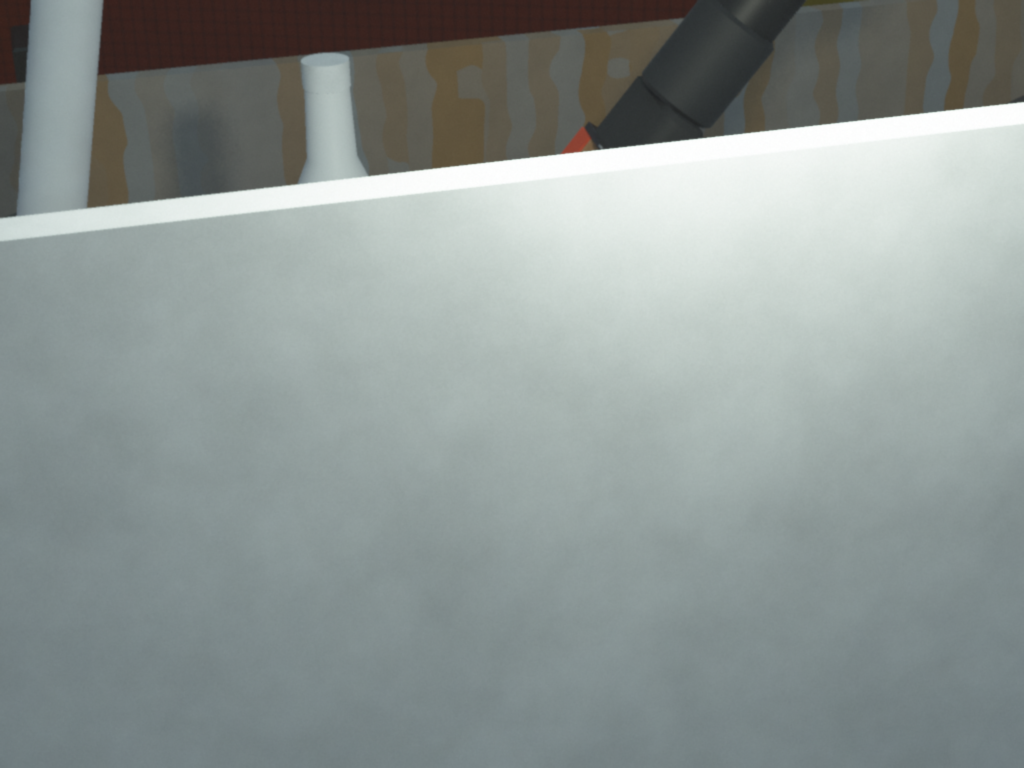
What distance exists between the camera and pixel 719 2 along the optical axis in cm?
118.6

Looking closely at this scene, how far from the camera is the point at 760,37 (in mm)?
1184

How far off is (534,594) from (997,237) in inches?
8.20

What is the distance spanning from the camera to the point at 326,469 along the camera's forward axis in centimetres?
61.9

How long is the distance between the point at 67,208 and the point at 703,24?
1.618 feet

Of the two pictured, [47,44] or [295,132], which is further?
[295,132]

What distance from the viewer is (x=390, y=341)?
605 mm

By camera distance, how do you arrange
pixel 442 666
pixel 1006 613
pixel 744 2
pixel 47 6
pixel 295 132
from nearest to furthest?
pixel 442 666 < pixel 1006 613 < pixel 744 2 < pixel 47 6 < pixel 295 132

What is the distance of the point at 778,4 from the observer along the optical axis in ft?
3.860

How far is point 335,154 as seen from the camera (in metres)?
1.153

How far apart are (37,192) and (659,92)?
47.1cm

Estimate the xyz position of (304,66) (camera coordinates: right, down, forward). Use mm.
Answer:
(-128, -196, 1135)

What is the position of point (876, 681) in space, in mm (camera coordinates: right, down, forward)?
(144, 117, 723)

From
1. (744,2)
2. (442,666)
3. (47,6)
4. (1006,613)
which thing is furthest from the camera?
(47,6)

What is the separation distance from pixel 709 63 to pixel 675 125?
1.78 inches

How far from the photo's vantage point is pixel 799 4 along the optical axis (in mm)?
1186

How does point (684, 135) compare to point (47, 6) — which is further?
point (47, 6)

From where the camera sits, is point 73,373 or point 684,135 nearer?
point 73,373

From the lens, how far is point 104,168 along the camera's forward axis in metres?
1.621

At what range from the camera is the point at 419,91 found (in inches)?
65.58

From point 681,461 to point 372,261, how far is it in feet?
0.461

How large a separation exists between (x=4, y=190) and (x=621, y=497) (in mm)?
1088

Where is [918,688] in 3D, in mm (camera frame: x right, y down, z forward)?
(162, 121, 730)
